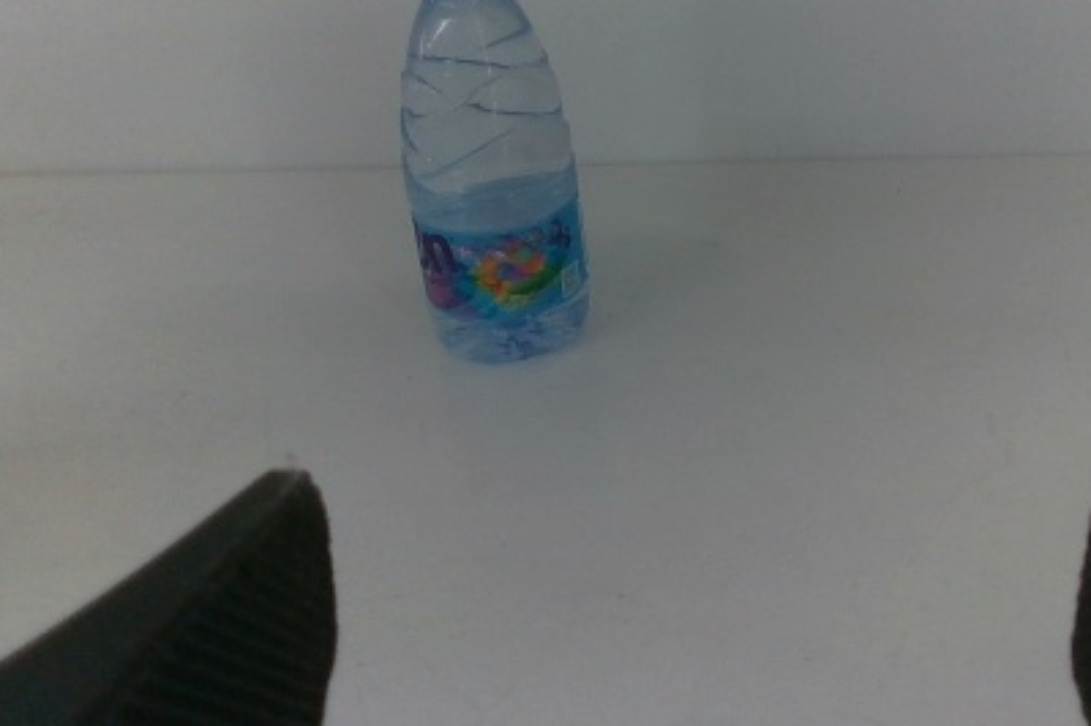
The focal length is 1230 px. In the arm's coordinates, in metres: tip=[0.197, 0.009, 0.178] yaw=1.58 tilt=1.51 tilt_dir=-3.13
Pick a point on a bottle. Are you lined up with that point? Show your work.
Bottle: pixel (492, 184)
Going straight down, the gripper lands: below the picture
Gap right in the picture ≈ -0.067 m
Gap up in the picture ≈ 0.325 m
Picture right, in the arm's axes = (cos(yaw), sin(yaw)) = (cos(1.58), sin(1.58)) = (-0.009, 1.000)
Picture up, in the arm's axes = (-sin(yaw), cos(yaw)) = (-1.000, -0.009)
Move = gap right × picture right + gap up × picture up = -0.067 × (-0.009, 1.000) + 0.325 × (-1.000, -0.009) = (-0.324, -0.070) m
New position = tip + move = (0.197, 0.009) + (-0.324, -0.070) = (-0.127, -0.061) m
Length of the move = √((-0.324)² + (-0.070)²) = 0.331 m
Lined up (within 0.02 m)? 0.331 ≥ 0.02, so no
